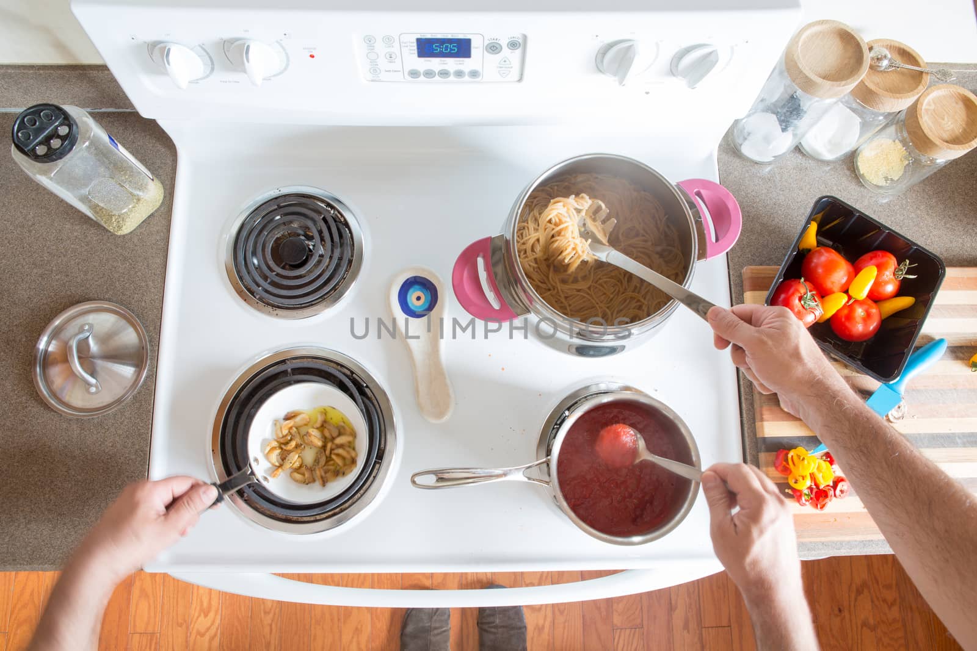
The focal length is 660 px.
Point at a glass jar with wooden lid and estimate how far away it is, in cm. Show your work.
Position in the image: (801, 89)
Opposite edges: (745, 156), (852, 29)
Size in the image = sqrt((852 - 745)^2 + (156 - 29)^2) = 166 px
Real size ≈ 20.1 cm
Depth = focal length * real size / size in the image = 660 * 20.1 / 166 = 79.9 cm
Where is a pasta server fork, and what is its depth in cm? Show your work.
Position in the image: (632, 265)
Opposite edges: (582, 224), (706, 319)
Size in the image = sqrt((706 - 582)^2 + (319 - 224)^2) = 156 px
Real size ≈ 17.3 cm
Depth = focal length * real size / size in the image = 660 * 17.3 / 156 = 73.2 cm
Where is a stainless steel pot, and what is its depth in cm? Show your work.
Position in the image: (553, 455)
Opposite edges: (413, 474), (698, 453)
Size in the image = sqrt((698 - 413)^2 + (474 - 453)^2) = 286 px
Real size ≈ 31.3 cm
Depth = focal length * real size / size in the image = 660 * 31.3 / 286 = 72.2 cm
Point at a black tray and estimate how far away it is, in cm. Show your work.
Position in the image: (855, 245)
Opposite edges: (830, 196), (904, 366)
Size in the image = sqrt((904 - 830)^2 + (366 - 196)^2) = 185 px
Real size ≈ 23.5 cm
Depth = focal length * real size / size in the image = 660 * 23.5 / 185 = 83.8 cm
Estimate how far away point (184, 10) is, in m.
0.628
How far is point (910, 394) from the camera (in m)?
0.855
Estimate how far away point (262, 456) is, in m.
0.774
